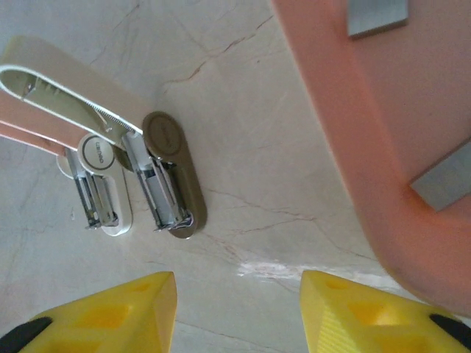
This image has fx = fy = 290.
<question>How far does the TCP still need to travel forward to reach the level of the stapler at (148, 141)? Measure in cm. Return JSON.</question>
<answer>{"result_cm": 5.8}</answer>
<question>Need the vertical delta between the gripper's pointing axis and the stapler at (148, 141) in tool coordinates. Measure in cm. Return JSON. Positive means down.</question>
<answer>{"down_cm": -2.9}</answer>
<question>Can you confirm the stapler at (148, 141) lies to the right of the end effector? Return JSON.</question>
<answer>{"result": false}</answer>
